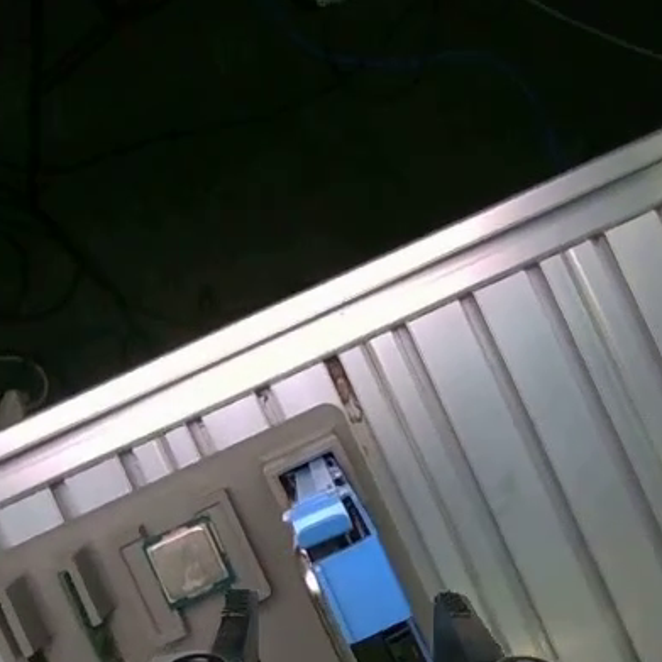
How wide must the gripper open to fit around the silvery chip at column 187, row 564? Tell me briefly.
1.4 in, roughly.
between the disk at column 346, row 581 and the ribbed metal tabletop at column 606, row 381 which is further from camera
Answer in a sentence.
The ribbed metal tabletop is the more distant one.
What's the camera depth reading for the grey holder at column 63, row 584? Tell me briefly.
Around 12.5 in.
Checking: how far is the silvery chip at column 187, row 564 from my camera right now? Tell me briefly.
Around 13.1 in.
